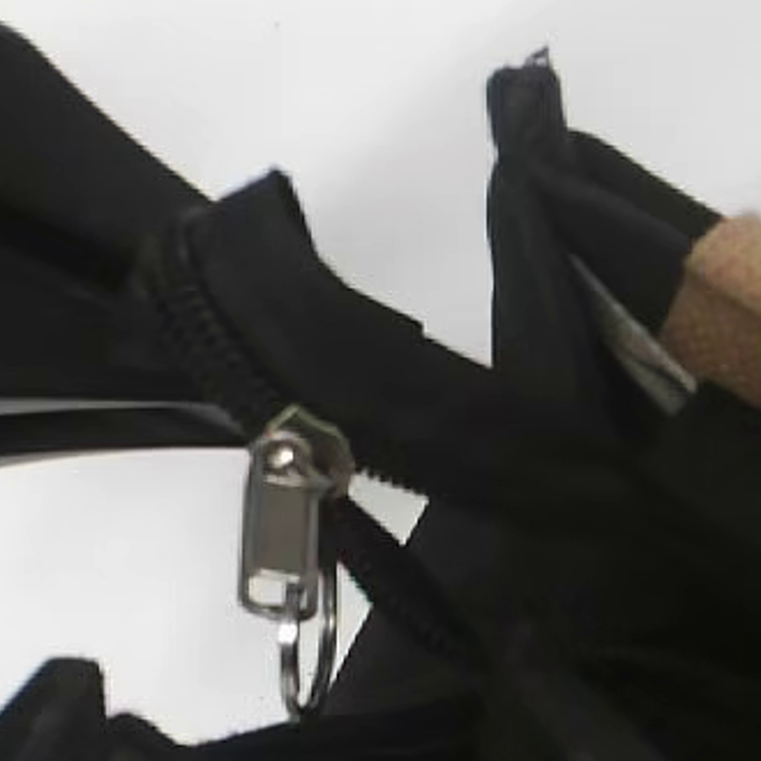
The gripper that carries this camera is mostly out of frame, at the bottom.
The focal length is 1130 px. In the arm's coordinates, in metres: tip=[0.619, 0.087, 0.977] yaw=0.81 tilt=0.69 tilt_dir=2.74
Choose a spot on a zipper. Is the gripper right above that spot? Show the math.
Zipper: pixel (224, 370)
Going straight down, the gripper lands at: (333, 744)
Gap right in the image ≈ -0.007 m
Gap up in the image ≈ 0.043 m
Image right, in the arm's axes = (cos(yaw), sin(yaw)) = (cos(0.81), sin(0.81)) = (0.689, 0.724)
Image up, in the arm's axes = (-sin(yaw), cos(yaw)) = (-0.724, 0.689)
Move = gap right × image right + gap up × image up = -0.007 × (0.689, 0.724) + 0.043 × (-0.724, 0.689) = (-0.036, 0.025) m
Target = tip + move = (0.619, 0.087) + (-0.036, 0.025) = (0.583, 0.112) m
Length of the move = √((-0.036)² + 0.025²) = 0.044 m
Lined up (within 0.02 m)? 0.044 ≥ 0.02, so no
